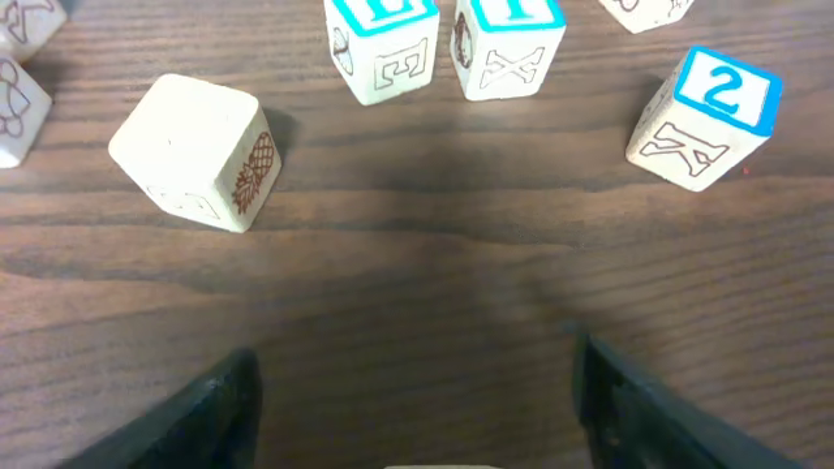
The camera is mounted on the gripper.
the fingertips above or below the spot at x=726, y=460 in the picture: Above.
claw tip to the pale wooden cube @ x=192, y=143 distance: 3.2 inches.
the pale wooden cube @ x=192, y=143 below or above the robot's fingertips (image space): Above.
